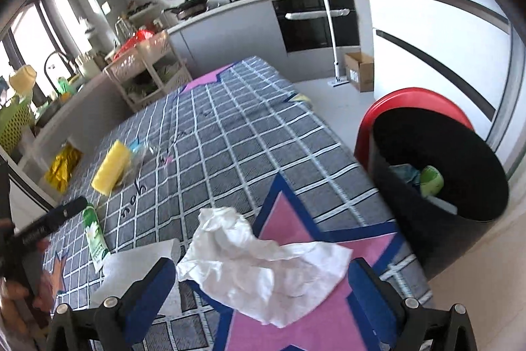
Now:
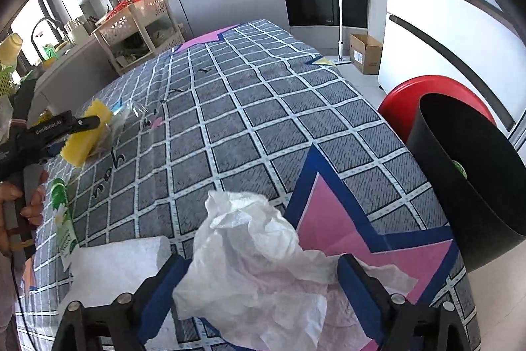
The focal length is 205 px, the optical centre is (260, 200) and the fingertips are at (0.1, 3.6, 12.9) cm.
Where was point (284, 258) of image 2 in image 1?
[244, 245]
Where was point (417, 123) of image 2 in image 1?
[371, 139]
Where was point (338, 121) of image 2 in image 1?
[301, 150]
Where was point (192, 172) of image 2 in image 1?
[196, 197]
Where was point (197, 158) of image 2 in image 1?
[199, 186]
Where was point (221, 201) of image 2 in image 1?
[208, 213]
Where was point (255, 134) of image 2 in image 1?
[239, 167]
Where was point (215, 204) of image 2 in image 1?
[204, 216]
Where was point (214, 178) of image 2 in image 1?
[210, 200]
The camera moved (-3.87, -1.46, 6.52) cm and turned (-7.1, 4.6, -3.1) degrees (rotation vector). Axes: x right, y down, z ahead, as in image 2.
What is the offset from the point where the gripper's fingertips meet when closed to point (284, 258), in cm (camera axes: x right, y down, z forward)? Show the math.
In image 1: (244, 245)
Lens distortion: small
Corrected for the turn = (244, 245) rotated by (7.1, -4.6, 3.1) degrees = (226, 218)
Disparity in x = 226 - 284 = -58 px
Pixels from centre = 226 - 260 = -34 px
Depth = (focal length * move right - pixels from centre * move ahead) / disparity = (205 * (-3.87) - (-34) * 6.52) / (-58) = (-793.35 - (-221.68)) / (-58) = -571.67 / (-58) = 9.9 cm
Right of the camera = (x - centre x) * depth / focal length = (284 - 260) * 9.9 / 205 = 1.2 cm
Down from the camera = (y - centre y) * depth / focal length = (258 - 200) * 9.9 / 205 = 2.8 cm
Offset = (right, down, depth) - fingertips = (1.2, 2.8, 9.9) - (0.1, 3.6, 12.9) = (1.1, -0.8, -3.0) cm
Is that point where the fingertips would close? maybe
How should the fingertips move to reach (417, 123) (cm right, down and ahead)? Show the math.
In image 1: (371, 139)
Lens distortion: too large to triangulate
Estimated depth: about 14.8 cm
Right of the camera: about 15.6 cm
Down from the camera: about -7.6 cm
Offset = (right, down, depth) - fingertips = (15.6, -7.6, 14.8) - (0.1, 3.6, 12.9) = (15.5, -11.2, 1.9) cm
Is that point where the fingertips would close? no
